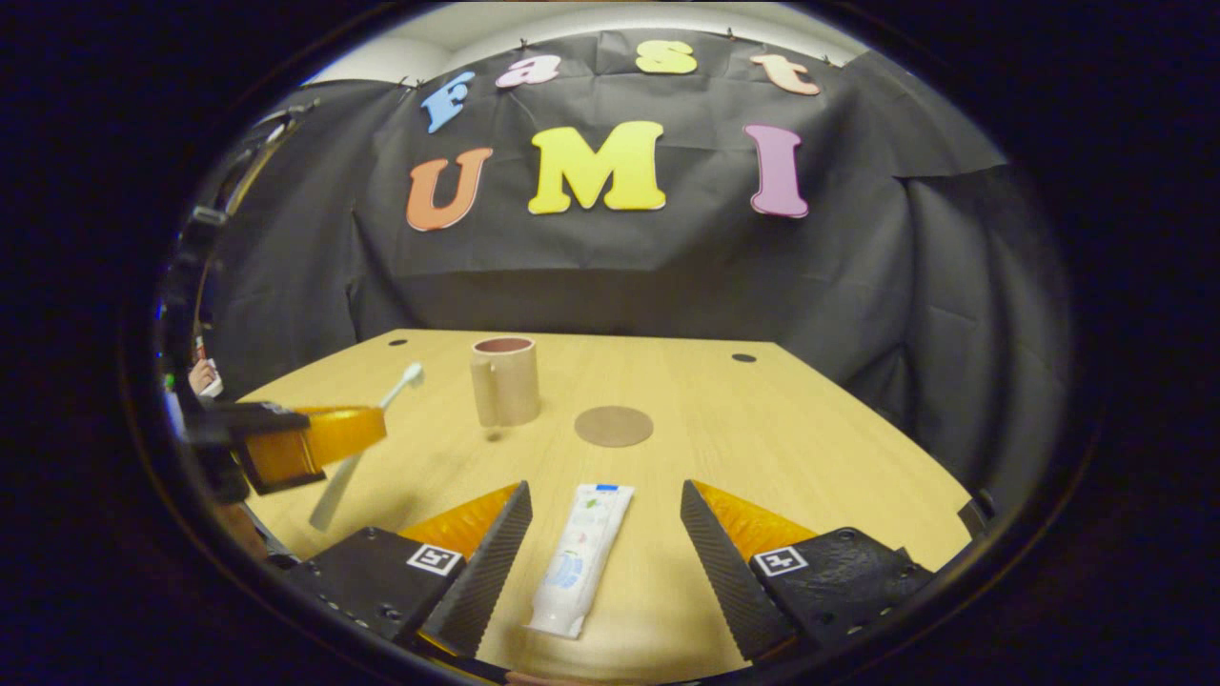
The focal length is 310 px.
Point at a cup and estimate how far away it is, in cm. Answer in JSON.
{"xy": [504, 381], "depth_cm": 33.3}
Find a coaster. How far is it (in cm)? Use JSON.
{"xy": [615, 427], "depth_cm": 35.2}
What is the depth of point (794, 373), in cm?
52.7
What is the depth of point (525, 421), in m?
0.355
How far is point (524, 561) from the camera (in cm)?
16.0
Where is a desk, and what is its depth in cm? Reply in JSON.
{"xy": [762, 448], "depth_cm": 29.8}
